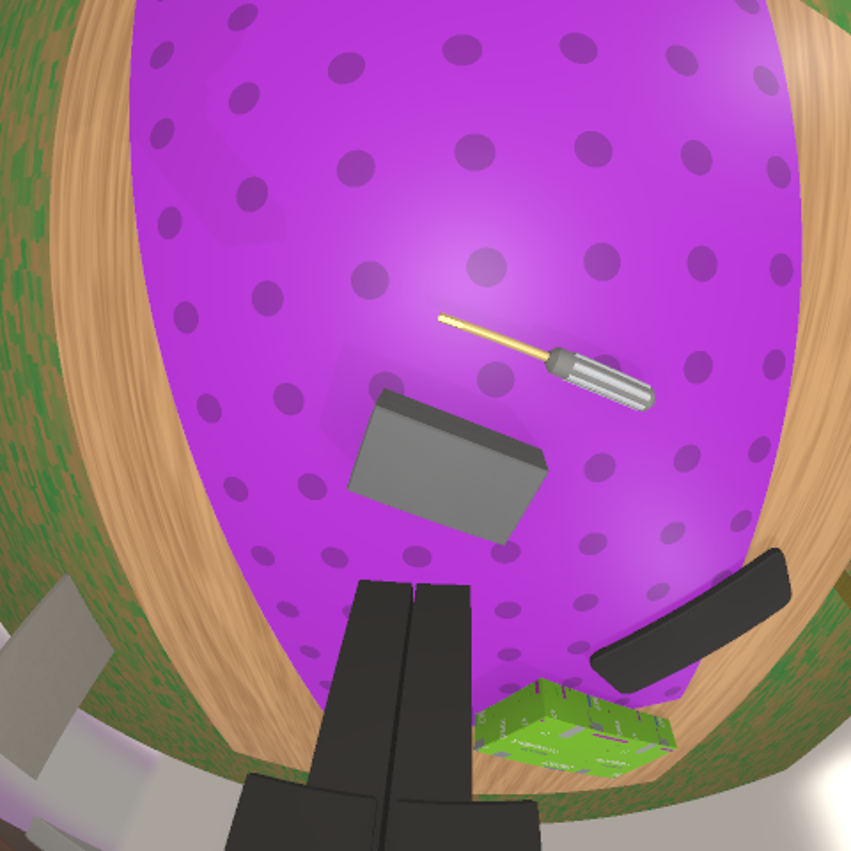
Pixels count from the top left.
how far forward must the claw go to be level with the phone
=> 8.3 cm.
On the wrist camera, does the arm need to shift up or down to be pointed dead at the phone?
=> Go down.
In the gripper's own frame, what's the up/down move from the current aim to the screwdriver?
=> It's 3.9 cm up.
